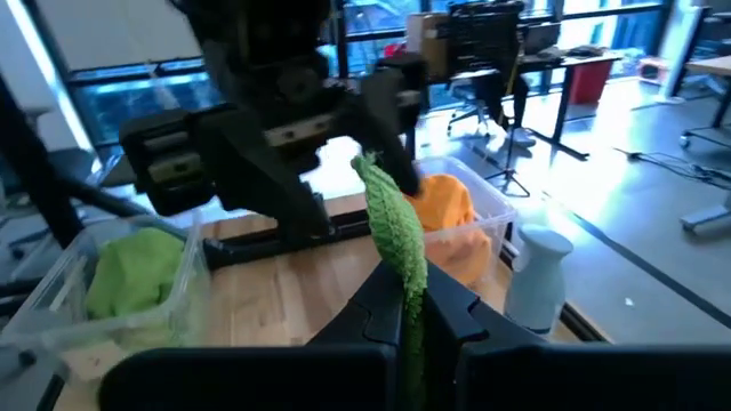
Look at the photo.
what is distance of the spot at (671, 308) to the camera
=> 1.69 m
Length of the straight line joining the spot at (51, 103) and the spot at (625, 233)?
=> 4.01 m
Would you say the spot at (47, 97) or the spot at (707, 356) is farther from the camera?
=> the spot at (47, 97)
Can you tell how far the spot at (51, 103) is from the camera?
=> 2.70 m
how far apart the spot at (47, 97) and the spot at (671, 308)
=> 4.04 m
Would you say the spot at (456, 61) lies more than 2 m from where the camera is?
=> yes
